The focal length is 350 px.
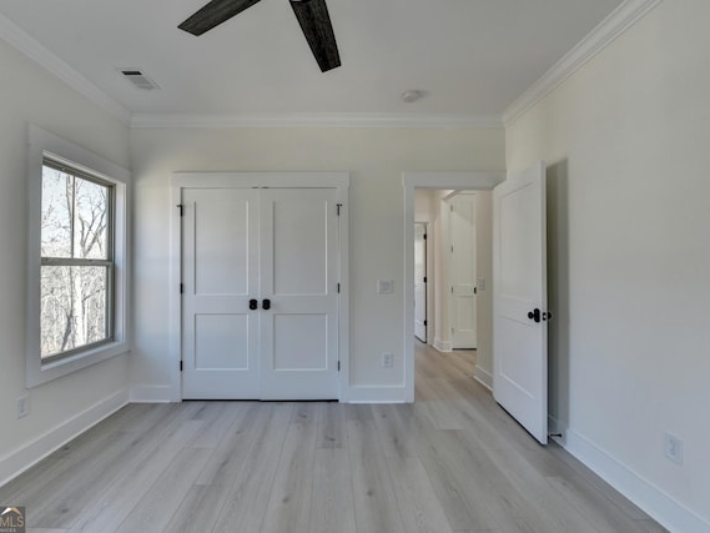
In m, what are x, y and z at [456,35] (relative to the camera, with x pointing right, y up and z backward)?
(0.61, 1.40, -2.15)

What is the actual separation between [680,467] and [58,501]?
310cm

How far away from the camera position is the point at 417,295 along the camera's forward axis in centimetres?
634

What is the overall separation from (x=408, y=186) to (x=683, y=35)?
1918 mm

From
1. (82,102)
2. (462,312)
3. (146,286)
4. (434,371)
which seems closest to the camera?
(82,102)

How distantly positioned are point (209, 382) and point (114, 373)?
0.79 meters

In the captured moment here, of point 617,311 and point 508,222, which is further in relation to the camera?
point 508,222

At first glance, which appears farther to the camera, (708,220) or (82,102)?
(82,102)

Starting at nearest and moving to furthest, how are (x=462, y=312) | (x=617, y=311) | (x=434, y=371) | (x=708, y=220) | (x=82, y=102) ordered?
(x=708, y=220) → (x=617, y=311) → (x=82, y=102) → (x=434, y=371) → (x=462, y=312)

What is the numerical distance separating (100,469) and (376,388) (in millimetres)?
2092

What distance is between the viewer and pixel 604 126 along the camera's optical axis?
2148 mm

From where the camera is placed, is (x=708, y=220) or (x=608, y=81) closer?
(x=708, y=220)

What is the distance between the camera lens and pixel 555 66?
98.6 inches

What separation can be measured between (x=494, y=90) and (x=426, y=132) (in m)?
0.67

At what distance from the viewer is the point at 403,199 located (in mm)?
3270

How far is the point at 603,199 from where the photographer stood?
2168 millimetres

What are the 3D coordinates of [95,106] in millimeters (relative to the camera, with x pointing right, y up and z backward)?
(-2075, 1274, -2756)

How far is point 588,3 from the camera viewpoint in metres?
1.91

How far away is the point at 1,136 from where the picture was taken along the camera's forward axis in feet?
6.43

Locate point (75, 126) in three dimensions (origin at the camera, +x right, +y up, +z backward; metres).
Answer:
(-2.07, 1.03, -2.55)

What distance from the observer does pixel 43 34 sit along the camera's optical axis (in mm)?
2081

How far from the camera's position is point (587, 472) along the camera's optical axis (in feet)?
7.17

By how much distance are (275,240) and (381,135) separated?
138 cm
